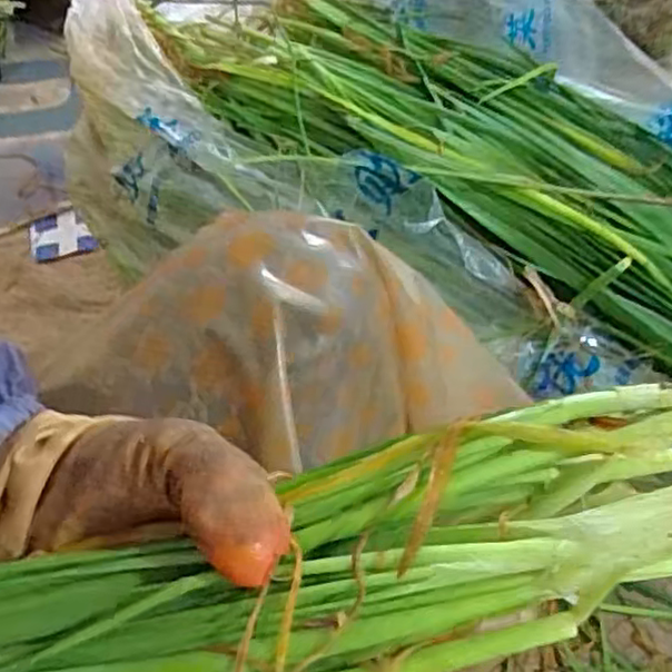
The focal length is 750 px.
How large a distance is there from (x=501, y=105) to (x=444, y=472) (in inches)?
16.80

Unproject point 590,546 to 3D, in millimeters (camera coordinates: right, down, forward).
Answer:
(59, 49, 167)

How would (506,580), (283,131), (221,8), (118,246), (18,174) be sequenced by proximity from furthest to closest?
(18,174) > (221,8) > (118,246) > (283,131) > (506,580)

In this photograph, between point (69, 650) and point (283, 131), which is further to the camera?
point (283, 131)

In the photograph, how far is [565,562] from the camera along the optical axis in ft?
0.558

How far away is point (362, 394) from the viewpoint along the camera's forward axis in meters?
0.310

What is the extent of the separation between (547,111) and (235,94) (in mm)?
231

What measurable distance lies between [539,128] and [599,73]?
0.292 ft

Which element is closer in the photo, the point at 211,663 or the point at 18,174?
the point at 211,663

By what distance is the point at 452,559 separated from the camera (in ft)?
0.591

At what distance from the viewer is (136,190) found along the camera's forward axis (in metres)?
0.517

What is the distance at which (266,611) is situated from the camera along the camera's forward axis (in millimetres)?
192

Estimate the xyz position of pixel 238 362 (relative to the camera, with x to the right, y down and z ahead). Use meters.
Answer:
(-0.035, 0.010, 0.285)

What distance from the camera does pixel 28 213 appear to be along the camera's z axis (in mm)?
1013

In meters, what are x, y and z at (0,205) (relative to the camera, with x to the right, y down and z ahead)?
(-0.431, -0.167, 1.036)

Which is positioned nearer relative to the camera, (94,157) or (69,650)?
(69,650)

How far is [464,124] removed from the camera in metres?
0.514

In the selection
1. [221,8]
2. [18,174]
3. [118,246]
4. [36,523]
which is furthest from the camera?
[18,174]

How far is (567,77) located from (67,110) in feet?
2.732

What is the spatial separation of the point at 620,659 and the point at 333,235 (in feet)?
1.626

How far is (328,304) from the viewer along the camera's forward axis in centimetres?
29.6

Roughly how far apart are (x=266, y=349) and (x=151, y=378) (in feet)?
0.153

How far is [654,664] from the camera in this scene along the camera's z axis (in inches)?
23.63
